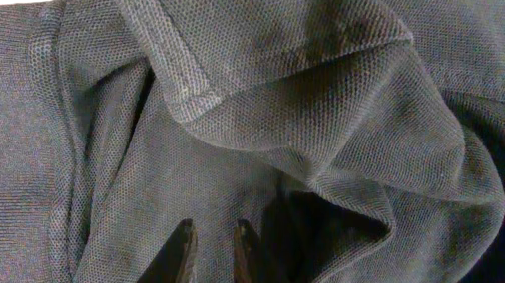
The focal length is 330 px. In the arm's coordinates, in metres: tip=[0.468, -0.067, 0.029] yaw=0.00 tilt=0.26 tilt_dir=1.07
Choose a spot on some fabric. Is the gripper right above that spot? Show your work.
Fabric: pixel (282, 86)
Where the gripper would land: (206, 193)
Error right in the picture: about 0.017 m
Error up in the picture: about 0.044 m
Picture right, in the arm's axes = (cos(yaw), sin(yaw)) = (cos(0.00), sin(0.00)) = (1.000, 0.000)
Picture up, in the arm's axes = (-sin(yaw), cos(yaw)) = (0.000, 1.000)
Move = error right * picture right + error up * picture up = 0.017 * (1.000, 0.000) + 0.044 * (0.000, 1.000) = (0.017, 0.044) m
Target = tip + move = (0.468, -0.067) + (0.017, 0.044) = (0.485, -0.023) m
Distance to move = sqrt(0.017^2 + 0.044^2) = 0.047 m
Lined up (within 0.02 m)? 0.047 >= 0.02, so no
